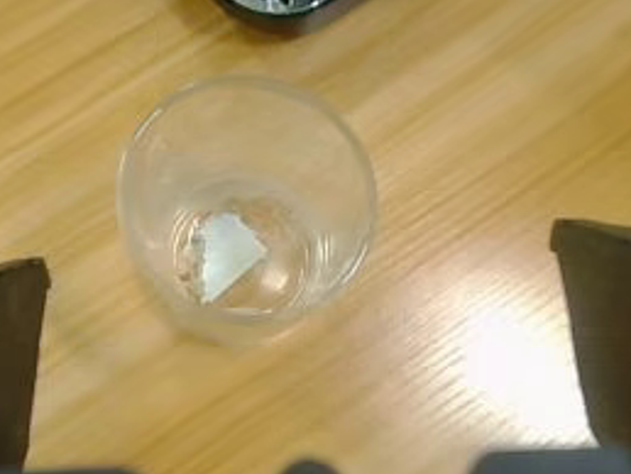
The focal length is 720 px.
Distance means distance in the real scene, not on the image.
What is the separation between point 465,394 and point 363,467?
0.162 ft

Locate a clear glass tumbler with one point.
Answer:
(248, 211)

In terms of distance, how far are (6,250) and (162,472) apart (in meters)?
0.102

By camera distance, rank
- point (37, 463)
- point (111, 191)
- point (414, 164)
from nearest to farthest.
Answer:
point (37, 463)
point (111, 191)
point (414, 164)

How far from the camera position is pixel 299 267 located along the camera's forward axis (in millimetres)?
282

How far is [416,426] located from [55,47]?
8.02 inches

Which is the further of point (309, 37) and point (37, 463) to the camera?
point (309, 37)

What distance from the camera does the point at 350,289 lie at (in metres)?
0.284

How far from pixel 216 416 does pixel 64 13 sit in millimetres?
169

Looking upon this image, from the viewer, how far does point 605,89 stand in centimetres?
32.0

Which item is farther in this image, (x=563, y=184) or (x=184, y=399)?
(x=563, y=184)

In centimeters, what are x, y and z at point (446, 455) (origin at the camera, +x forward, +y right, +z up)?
(27.2, 5.0, -8.4)

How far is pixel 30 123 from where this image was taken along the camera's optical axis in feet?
0.922

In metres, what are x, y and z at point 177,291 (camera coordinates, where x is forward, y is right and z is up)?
(0.273, -0.052, -0.021)

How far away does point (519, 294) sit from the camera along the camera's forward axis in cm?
29.3

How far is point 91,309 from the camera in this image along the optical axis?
0.267m

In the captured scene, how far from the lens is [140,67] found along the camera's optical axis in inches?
11.54

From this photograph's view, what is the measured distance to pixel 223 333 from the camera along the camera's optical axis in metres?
0.272
